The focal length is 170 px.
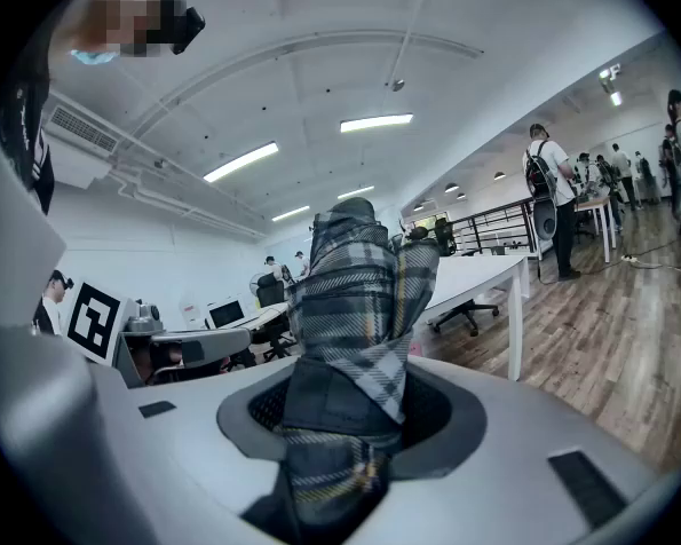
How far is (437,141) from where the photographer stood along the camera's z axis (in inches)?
140.32

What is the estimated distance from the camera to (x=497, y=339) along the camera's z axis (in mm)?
1161

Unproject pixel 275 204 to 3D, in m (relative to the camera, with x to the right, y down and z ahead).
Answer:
(-2.705, -2.793, 6.610)

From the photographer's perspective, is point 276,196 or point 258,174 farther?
point 276,196

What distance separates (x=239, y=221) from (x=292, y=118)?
3956mm

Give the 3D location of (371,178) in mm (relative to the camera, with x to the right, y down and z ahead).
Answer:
(1348, -4197, 6985)

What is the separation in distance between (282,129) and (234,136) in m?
1.016

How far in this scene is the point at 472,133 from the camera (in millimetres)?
2537

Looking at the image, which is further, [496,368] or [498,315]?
[498,315]

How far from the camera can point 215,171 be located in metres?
2.241

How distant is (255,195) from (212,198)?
1.602m

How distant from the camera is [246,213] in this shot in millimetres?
5818

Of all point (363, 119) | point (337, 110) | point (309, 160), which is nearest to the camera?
point (363, 119)

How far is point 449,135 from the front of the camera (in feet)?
10.252

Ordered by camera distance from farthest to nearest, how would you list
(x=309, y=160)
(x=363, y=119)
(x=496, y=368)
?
(x=309, y=160)
(x=363, y=119)
(x=496, y=368)

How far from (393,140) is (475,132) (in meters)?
2.653

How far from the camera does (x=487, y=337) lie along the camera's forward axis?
49.51 inches

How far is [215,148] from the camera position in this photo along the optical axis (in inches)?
104.41

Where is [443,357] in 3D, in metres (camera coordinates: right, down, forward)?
(0.916, 0.773, 1.315)

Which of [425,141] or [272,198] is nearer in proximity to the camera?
[425,141]

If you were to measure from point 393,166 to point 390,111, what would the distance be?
3355 millimetres

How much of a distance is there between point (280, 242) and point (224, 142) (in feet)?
14.457

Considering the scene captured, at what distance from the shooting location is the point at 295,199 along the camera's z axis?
675.1 centimetres
